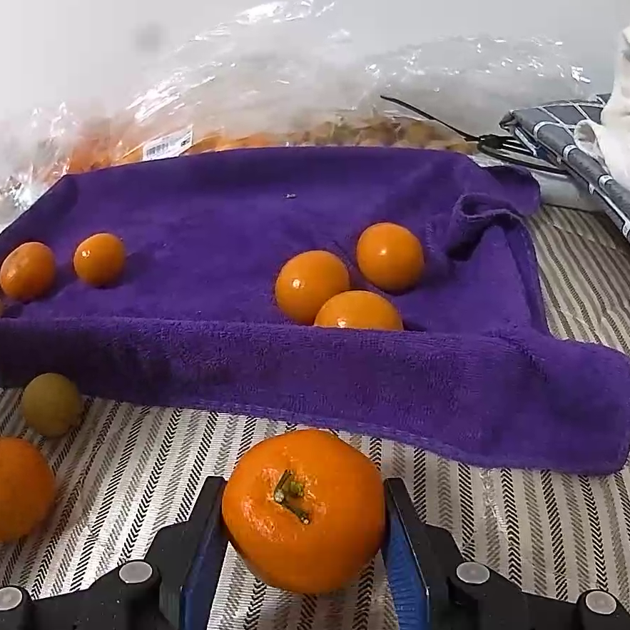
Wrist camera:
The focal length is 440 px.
The estimated depth of the purple towel at (475, 382) from the camera is 13 cm.
The z-distance from the camera to the orange at (305, 511) is 9 cm.
For the orange at (305, 511), the width is 4 cm.
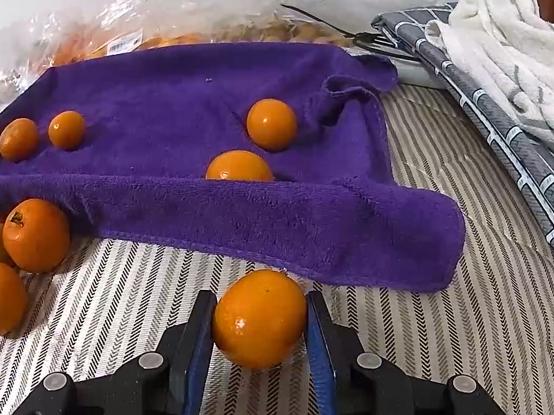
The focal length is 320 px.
The estimated depth of the white towel at (498, 49) from the camera is 18 cm.
The z-distance from the camera to the orange at (260, 316) is 10 cm.
